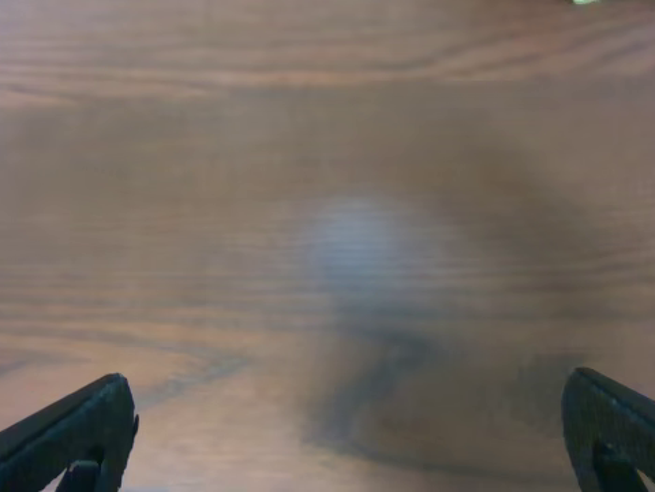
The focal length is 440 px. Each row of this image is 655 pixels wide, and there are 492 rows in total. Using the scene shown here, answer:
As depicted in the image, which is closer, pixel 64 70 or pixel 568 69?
pixel 568 69

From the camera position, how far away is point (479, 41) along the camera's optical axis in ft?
0.998

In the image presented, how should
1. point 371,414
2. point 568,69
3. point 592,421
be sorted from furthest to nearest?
point 568,69 > point 371,414 > point 592,421

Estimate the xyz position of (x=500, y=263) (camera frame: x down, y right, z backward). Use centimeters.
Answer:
(0.9, 8.9, -22.6)

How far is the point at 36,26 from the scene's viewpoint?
0.353 meters

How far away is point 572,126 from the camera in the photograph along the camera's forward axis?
263 millimetres

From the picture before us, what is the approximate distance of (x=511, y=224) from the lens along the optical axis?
235 millimetres

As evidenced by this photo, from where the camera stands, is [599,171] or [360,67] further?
[360,67]

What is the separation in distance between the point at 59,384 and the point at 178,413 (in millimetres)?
63

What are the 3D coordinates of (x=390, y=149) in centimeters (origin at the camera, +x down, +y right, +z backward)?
(-5.8, 3.9, -26.6)

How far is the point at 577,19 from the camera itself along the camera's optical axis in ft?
1.005

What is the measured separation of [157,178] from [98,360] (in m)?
0.110

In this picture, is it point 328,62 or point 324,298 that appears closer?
point 324,298

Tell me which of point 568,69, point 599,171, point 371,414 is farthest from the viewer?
point 568,69

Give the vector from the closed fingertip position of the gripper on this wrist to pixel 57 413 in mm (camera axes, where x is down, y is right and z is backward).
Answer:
(-5, -50, 17)

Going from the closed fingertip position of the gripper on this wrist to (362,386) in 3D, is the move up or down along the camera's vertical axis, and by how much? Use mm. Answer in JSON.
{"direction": "down", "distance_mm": 30}

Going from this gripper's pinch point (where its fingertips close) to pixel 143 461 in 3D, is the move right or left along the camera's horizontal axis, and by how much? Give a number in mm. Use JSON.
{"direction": "left", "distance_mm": 83}

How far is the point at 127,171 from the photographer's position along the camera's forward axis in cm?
27.5

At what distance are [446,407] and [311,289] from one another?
85mm

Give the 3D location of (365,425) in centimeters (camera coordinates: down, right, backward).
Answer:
(7.9, 1.7, -19.5)

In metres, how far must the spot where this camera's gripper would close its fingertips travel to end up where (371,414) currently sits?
0.111

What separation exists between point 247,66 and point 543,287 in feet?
0.785

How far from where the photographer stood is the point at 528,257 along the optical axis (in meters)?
0.225

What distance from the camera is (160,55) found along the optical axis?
1.064ft

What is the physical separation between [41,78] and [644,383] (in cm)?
41.5

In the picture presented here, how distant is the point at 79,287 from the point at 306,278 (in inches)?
4.82

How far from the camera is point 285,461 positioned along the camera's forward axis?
0.626 ft
